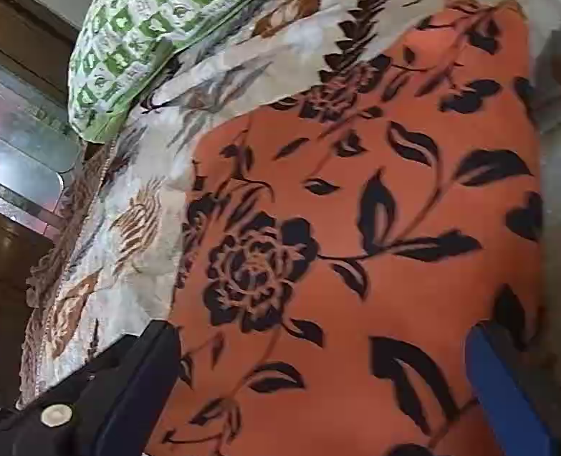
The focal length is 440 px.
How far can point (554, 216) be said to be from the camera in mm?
176

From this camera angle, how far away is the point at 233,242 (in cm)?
25.7

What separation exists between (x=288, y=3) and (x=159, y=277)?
34.7 centimetres

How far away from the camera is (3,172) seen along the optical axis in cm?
101.4

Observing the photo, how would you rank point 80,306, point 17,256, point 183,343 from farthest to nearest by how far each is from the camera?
point 17,256 > point 80,306 > point 183,343

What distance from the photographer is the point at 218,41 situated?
59.2cm

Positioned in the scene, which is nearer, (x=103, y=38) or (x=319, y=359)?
(x=319, y=359)

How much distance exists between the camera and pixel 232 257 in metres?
0.25

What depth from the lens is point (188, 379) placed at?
23.9cm

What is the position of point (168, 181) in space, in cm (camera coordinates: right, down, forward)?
(-13.0, -5.3, 49.6)

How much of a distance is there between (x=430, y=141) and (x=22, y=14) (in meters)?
1.34

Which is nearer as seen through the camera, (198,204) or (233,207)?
(233,207)

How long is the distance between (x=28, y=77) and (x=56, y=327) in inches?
33.40

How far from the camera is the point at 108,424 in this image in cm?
7.5

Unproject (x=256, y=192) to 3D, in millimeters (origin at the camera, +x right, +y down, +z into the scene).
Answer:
(-14, -21, 259)

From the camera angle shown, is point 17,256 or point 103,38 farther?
point 17,256

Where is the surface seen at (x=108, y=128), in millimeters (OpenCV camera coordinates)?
(-309, -172, 729)

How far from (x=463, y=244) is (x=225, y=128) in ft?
0.70

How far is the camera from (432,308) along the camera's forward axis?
0.15 metres

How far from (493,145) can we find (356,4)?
28.5cm

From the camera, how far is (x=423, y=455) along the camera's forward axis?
13.0cm

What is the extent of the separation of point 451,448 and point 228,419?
11.3 centimetres

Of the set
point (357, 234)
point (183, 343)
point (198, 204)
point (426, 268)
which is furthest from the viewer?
point (198, 204)
